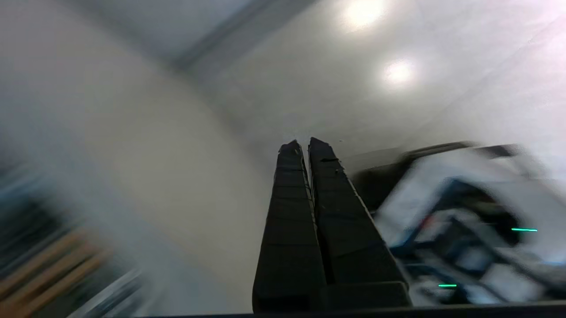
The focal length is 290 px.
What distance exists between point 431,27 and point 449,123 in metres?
0.32

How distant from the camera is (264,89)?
34.01 inches

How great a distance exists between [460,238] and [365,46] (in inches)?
24.15

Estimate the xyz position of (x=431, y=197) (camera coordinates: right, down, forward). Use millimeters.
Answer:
(377, 85, 713)

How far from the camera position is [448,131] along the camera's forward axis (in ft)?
3.20

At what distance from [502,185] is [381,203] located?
305mm

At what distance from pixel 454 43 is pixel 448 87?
13.8cm

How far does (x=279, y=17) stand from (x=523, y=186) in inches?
31.18

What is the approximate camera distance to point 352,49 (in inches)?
34.65

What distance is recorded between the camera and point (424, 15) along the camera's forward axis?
35.13 inches

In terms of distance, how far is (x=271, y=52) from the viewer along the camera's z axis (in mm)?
848

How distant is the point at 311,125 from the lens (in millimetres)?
905

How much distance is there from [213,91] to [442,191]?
0.68 meters

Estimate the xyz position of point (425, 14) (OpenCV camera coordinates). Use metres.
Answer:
(0.455, -0.469, 0.893)

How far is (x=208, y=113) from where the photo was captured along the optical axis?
0.85 m

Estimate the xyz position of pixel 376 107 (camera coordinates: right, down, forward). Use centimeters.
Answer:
(30.9, -18.2, 92.5)

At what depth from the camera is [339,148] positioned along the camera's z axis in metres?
0.93

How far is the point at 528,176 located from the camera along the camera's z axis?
27.88 inches
